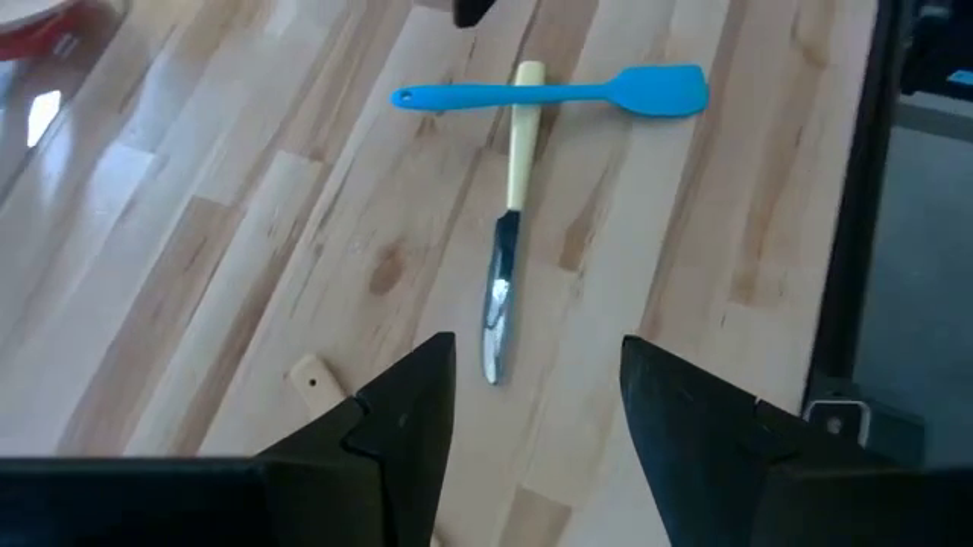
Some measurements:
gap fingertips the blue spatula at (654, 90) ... 0.279m
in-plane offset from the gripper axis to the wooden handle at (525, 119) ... right 0.012m, up 0.043m
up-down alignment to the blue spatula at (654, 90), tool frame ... up 0.061m
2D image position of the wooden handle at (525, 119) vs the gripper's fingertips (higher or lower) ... higher
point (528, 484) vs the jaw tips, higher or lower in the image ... lower
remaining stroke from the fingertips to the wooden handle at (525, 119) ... 0.243m
